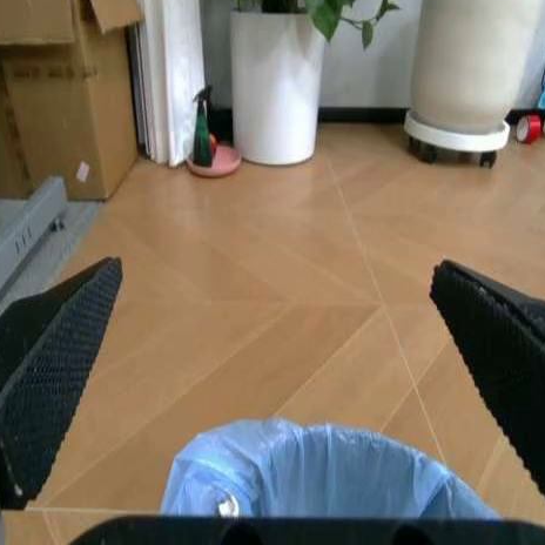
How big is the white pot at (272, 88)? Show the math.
True size ≈ 32.4 cm
Edges: (233, 88), (318, 88)
Size in the image = 318 - 233 = 85 px
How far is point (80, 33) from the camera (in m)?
1.057
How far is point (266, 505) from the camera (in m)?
0.313
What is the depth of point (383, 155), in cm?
157.1
